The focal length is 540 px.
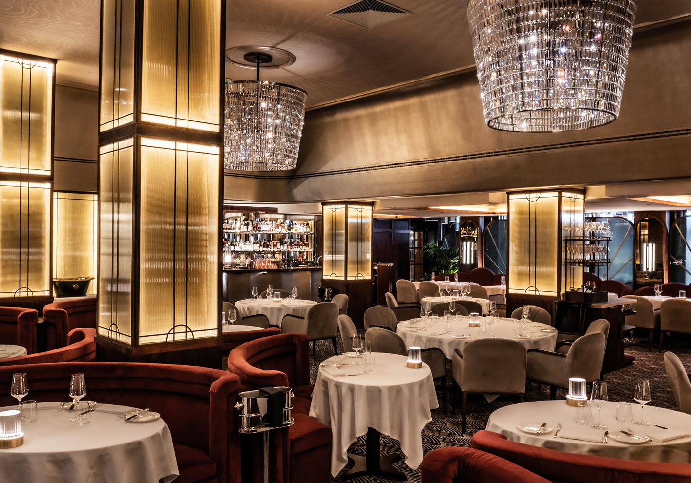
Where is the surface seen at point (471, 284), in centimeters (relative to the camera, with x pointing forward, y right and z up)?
(1195, 282, -95)

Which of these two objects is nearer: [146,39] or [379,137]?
[146,39]

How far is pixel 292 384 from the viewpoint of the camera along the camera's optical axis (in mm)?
4988

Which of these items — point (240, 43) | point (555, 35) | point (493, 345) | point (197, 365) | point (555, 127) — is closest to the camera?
point (555, 35)

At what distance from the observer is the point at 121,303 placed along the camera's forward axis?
13.1 ft

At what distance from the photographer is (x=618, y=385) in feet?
24.6

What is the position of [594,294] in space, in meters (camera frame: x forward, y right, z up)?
(8.40, 3.90, -0.83)

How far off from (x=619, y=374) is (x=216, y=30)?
7.50 m

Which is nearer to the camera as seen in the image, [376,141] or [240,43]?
[240,43]

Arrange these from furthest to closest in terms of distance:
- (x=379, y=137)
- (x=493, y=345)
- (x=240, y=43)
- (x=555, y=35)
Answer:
1. (x=379, y=137)
2. (x=240, y=43)
3. (x=493, y=345)
4. (x=555, y=35)

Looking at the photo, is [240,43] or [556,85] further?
[240,43]

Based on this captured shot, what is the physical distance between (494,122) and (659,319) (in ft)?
28.6

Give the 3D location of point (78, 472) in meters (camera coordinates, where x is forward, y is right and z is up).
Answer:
(2.46, -1.22, -1.06)

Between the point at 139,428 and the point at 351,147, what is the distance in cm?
854

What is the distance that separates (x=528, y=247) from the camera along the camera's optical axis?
9.77 m

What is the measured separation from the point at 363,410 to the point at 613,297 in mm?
7106

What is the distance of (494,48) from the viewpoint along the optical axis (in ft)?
9.57

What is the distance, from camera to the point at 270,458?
331cm

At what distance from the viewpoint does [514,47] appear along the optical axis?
2824mm

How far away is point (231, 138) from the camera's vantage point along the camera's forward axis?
5793mm

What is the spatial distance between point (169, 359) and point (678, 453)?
3287 mm

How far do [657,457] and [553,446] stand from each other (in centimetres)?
54

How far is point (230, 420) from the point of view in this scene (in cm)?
326
